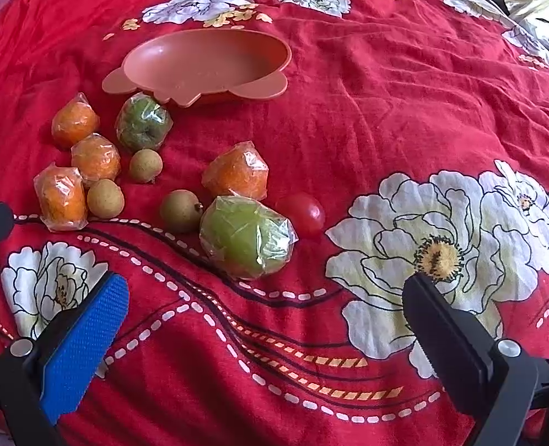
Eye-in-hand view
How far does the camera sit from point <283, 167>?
22.2 cm.
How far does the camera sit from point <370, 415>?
13.9 cm.
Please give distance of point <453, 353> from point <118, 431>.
15.7 cm.
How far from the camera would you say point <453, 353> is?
7.5 cm.
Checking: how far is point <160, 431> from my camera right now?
13.7 cm.
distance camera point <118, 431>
13.6 cm.
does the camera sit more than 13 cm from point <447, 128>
Yes.
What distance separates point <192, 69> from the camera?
29.7 cm.
